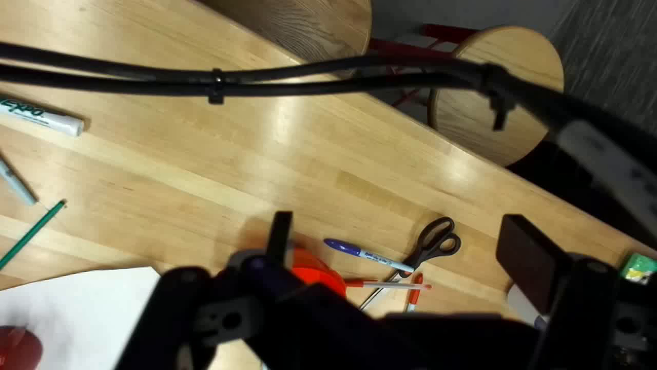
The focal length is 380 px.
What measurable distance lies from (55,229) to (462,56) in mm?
790

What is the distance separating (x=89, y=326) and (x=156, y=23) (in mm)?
392

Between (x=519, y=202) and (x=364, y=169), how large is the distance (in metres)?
0.256

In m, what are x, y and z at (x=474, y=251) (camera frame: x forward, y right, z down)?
(0.589, 0.226, 0.104)

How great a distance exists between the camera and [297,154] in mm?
472

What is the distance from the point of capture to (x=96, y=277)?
18.68 inches

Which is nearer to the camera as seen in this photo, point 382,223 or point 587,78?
point 382,223

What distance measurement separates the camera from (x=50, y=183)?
42.6cm

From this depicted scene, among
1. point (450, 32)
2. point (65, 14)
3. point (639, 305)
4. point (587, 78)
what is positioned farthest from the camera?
point (587, 78)

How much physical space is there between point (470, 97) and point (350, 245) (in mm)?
524

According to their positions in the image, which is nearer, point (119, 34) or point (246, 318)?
point (246, 318)

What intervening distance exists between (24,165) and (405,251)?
1.601 feet

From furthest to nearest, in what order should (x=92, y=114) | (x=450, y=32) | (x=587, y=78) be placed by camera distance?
1. (x=587, y=78)
2. (x=450, y=32)
3. (x=92, y=114)

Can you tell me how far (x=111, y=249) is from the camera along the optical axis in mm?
469

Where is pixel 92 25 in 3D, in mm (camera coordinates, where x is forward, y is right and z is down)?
(375, -235, -159)

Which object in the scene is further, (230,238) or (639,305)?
(230,238)

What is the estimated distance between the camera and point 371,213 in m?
0.526

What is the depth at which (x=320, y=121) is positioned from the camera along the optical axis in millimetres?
461

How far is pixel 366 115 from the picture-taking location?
47.0 centimetres

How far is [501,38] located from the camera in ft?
2.692

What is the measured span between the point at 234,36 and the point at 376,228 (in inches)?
12.14

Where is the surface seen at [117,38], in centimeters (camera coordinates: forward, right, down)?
(38.3, -21.5, -14.9)

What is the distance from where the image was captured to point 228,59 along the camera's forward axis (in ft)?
1.350
